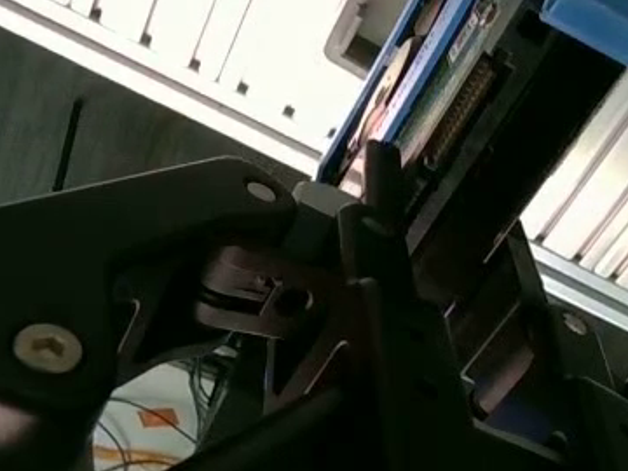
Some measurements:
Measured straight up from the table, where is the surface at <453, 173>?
Its height is 405 mm.
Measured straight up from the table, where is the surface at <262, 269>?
Its height is 443 mm.
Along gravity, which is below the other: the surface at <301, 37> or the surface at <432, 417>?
The surface at <301, 37> is lower.
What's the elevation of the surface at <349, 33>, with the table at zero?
Its height is 23 mm.
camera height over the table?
It's 535 mm up.
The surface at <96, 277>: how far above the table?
Its height is 466 mm.
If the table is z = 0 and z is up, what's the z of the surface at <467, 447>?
Its height is 475 mm.
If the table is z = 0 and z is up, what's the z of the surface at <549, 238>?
It's 0 mm up.
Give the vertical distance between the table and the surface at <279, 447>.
Its height is 478 mm.
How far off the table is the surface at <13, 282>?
It's 471 mm up.
